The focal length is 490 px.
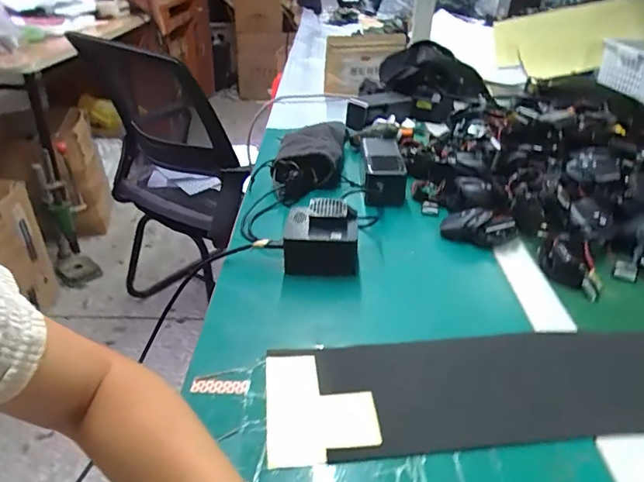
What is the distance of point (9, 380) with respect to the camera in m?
0.269

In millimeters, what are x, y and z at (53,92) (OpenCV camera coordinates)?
(-1143, -634, 2105)

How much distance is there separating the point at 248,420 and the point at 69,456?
99.8 cm

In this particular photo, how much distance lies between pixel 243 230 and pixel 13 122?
1.648 meters

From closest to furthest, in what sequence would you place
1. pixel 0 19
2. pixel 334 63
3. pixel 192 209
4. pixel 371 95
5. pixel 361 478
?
pixel 361 478, pixel 371 95, pixel 334 63, pixel 192 209, pixel 0 19

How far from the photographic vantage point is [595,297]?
1.617 ft

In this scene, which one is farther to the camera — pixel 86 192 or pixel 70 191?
pixel 86 192

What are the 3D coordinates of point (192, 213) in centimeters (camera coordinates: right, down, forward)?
(-32.9, -7.0, 125.8)

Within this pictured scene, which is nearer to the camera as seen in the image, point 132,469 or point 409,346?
point 132,469

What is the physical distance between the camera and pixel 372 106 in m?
0.890

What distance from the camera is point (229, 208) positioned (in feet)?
4.073

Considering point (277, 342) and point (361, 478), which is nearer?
point (361, 478)

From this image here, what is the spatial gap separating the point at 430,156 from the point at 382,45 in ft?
1.570

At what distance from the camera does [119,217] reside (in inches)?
78.01

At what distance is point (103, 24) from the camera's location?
2.049 metres

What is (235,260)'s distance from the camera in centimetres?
54.4

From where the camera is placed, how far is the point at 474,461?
33.4 centimetres

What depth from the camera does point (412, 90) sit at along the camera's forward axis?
0.938 metres

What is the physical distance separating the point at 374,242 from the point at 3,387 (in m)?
0.405

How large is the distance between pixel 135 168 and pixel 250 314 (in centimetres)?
103.6

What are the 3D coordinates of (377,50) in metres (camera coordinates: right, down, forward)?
(0.120, -0.412, 1.068)

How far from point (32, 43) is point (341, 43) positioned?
104.2 cm

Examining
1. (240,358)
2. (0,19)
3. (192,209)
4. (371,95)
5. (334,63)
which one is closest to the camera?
(240,358)
